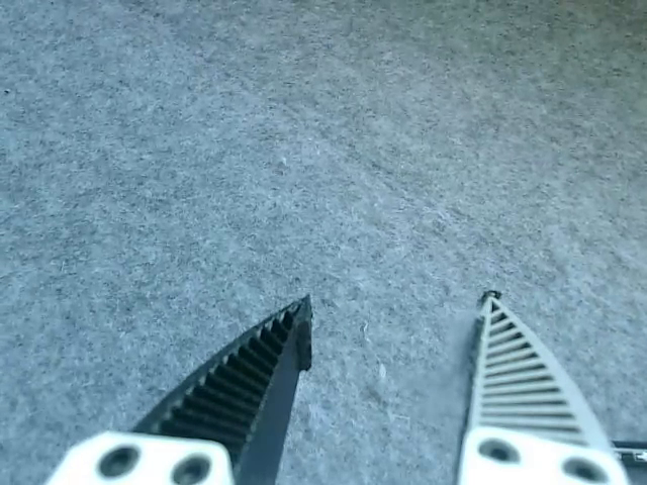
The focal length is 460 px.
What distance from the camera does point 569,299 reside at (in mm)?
230

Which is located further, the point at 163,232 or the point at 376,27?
the point at 376,27

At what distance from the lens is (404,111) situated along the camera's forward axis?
0.956 ft

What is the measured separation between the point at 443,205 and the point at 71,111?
0.220m

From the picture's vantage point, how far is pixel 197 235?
231 millimetres

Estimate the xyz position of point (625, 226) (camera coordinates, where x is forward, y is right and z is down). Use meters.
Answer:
(0.256, 0.168, -0.007)

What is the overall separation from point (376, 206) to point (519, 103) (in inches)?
5.27

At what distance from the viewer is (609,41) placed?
1.145 feet

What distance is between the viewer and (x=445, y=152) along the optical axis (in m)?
0.276

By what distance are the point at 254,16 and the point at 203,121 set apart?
10.9 cm

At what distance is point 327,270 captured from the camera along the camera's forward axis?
227 mm

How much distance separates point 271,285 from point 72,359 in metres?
0.090

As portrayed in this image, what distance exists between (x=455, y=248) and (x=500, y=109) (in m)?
0.116

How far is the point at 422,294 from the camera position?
0.225m

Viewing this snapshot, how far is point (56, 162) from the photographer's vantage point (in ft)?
0.809

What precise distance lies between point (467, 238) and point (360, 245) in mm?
58

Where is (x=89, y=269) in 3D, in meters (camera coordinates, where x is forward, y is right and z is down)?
(0.216, -0.110, 0.014)

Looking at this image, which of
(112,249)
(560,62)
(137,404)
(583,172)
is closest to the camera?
(137,404)

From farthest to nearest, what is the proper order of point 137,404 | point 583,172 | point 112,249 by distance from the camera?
point 583,172
point 112,249
point 137,404

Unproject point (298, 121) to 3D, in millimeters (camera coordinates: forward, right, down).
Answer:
(279, -16, -72)

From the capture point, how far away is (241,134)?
0.884ft

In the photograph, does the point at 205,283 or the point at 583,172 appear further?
the point at 583,172

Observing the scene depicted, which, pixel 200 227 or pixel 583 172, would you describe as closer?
pixel 200 227
